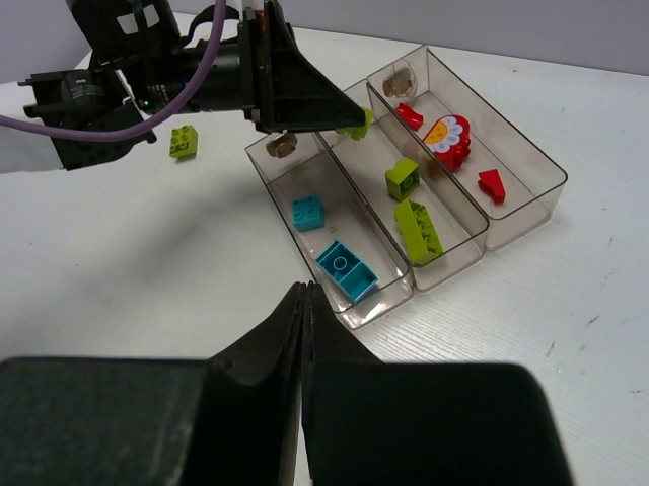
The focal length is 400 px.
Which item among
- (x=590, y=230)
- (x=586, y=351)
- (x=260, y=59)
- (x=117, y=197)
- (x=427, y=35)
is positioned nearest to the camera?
(x=260, y=59)

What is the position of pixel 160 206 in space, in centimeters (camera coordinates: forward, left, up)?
(53.8, 22.3, 5.8)

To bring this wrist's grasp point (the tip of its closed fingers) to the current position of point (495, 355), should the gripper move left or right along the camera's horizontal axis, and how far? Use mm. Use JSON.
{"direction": "right", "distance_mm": 156}

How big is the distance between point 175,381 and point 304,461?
1.78 inches

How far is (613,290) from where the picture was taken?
13.52 inches

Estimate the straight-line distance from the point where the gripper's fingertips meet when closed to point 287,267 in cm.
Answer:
29.4

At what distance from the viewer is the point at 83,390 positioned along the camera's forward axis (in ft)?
0.106

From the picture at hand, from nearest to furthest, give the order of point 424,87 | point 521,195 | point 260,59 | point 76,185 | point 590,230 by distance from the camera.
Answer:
point 260,59 < point 590,230 < point 521,195 < point 424,87 < point 76,185

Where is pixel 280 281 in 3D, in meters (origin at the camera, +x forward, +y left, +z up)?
(0.436, 0.049, -0.036)

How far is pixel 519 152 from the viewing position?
39.3cm

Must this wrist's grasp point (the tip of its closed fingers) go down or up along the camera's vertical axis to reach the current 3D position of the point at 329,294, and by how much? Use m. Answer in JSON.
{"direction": "down", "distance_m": 0.030}

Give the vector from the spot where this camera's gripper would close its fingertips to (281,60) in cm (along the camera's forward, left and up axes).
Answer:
(15.8, 2.7, 16.3)

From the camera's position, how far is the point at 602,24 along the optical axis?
16.10 inches

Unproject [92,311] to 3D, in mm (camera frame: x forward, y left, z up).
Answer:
(490, 289, -78)

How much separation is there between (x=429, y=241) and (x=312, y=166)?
187mm

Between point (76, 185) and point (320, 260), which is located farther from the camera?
point (76, 185)

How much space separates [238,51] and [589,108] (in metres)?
0.375

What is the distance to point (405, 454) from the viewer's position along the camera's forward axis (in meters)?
0.029

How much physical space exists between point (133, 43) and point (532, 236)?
0.384m

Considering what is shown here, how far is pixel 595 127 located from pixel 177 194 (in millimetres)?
505

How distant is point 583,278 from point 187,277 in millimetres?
415

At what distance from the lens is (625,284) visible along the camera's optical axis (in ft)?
1.124

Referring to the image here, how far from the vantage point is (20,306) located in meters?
0.527

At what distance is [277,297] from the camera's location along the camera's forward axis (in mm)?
429

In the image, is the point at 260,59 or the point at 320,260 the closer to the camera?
the point at 260,59

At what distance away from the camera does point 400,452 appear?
0.030m

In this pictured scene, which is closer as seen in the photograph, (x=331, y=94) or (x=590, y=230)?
(x=331, y=94)
